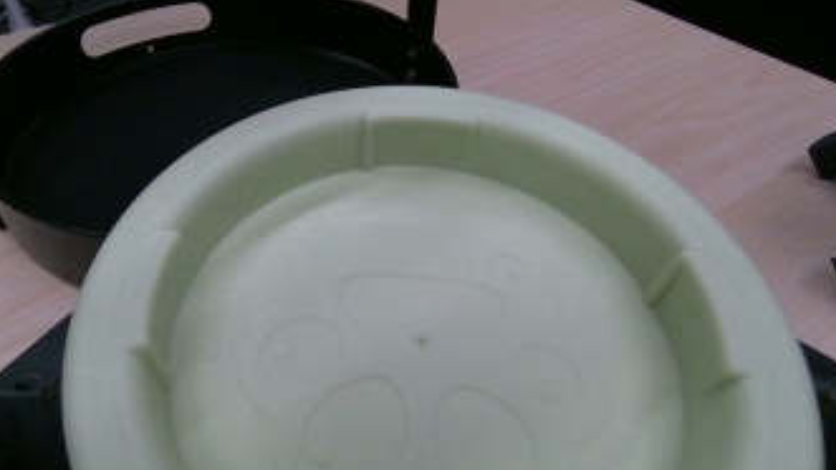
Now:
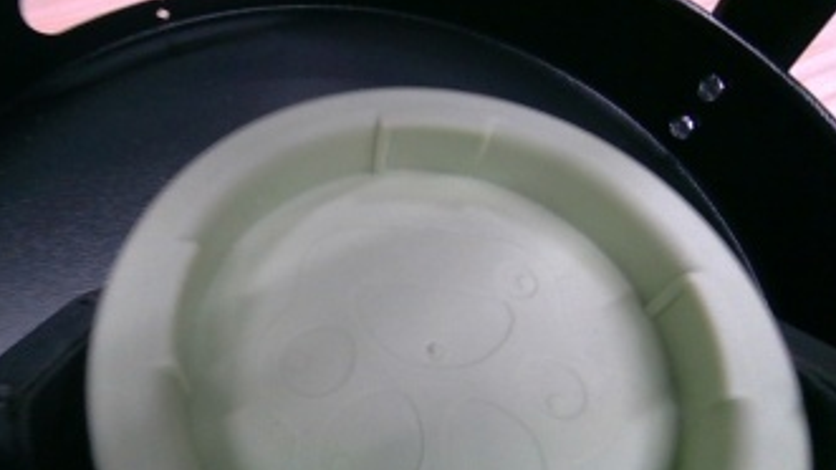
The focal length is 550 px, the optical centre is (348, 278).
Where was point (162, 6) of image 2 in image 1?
[151, 44]
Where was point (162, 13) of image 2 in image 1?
[150, 48]
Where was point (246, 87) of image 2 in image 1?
[194, 78]
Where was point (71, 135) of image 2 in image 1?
[105, 101]
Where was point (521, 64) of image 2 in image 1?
[341, 60]
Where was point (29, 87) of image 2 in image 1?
[82, 82]
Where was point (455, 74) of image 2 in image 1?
[306, 67]
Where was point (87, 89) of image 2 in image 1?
[111, 83]
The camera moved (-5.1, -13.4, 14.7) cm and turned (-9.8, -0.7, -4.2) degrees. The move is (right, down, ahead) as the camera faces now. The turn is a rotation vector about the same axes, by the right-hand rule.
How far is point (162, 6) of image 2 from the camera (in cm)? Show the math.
Same point in image 1: (151, 44)
Lens distortion: small
Without the rotation = (151, 44) rotated by (9.8, 0.7, 4.2) degrees = (163, -91)
Disparity in y = -91 - 6 = -97 px
Pixels from centre = -91 - 278 = -369 px
Depth = (focal length * move down - pixels from centre * move ahead) / disparity = (550 * (-13.4) - (-369) * 14.7) / (-97) = (-7370 - (-5424.3)) / (-97) = -1945.7 / (-97) = 20.1 cm
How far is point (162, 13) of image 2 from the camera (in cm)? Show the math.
Same point in image 1: (150, 48)
Lens distortion: small
Without the rotation = (150, 48) rotated by (9.8, 0.7, 4.2) degrees = (162, -87)
Disparity in y = -87 - 13 = -100 px
Pixels from centre = -87 - 278 = -365 px
Depth = (focal length * move down - pixels from centre * move ahead) / disparity = (550 * (-13.4) - (-365) * 14.7) / (-100) = (-7370 - (-5365.5)) / (-100) = -2004.5 / (-100) = 20.0 cm
